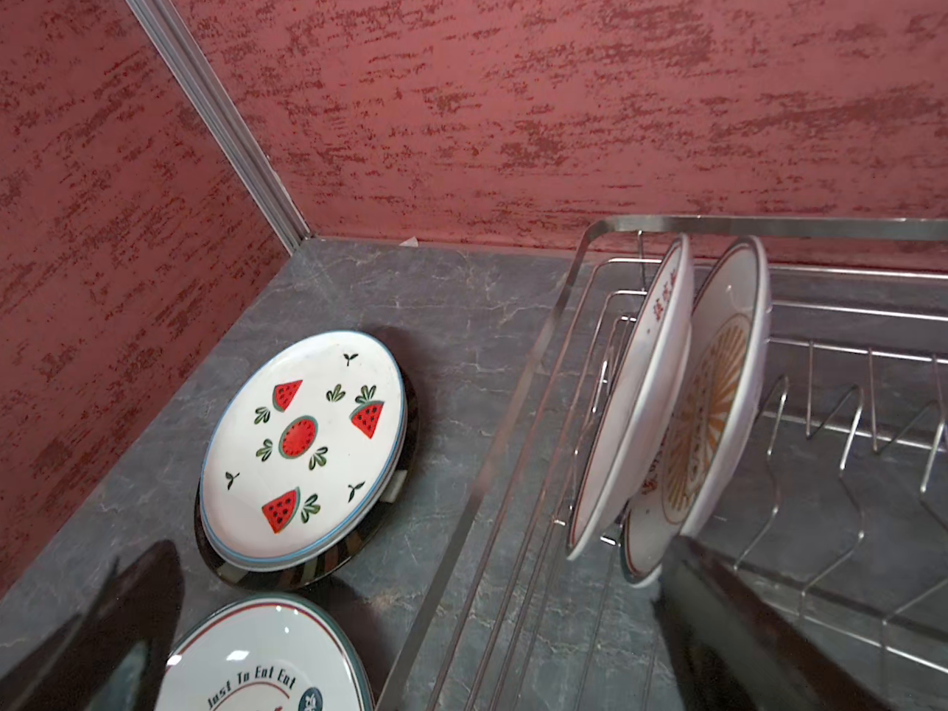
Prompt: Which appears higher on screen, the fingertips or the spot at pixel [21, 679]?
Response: the fingertips

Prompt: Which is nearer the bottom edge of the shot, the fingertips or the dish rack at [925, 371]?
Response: the fingertips

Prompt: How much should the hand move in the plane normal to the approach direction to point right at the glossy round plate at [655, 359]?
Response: 10.0 centimeters to the right, 2.9 centimeters down

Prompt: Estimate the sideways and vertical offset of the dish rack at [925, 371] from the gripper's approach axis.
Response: 33.7 centimeters to the right, 10.3 centimeters down

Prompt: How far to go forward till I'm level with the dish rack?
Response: 21.1 centimeters

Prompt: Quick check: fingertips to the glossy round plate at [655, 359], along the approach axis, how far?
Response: 11.2 centimeters

